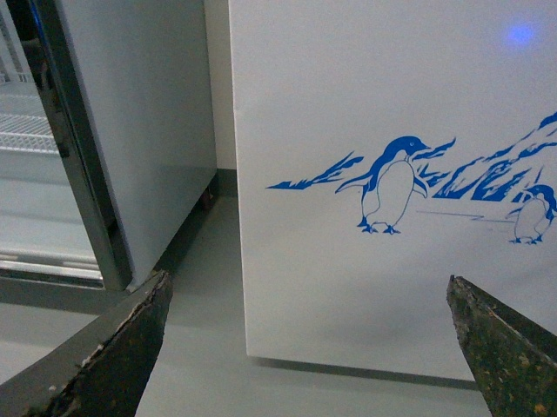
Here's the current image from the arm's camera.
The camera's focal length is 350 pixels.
the blue penguin at (x=536, y=215) depth along approach from the jaw tips = 0.23 metres.
sideways offset of the blue penguin at (x=536, y=215) from fingertips = 0.26 metres to the right.
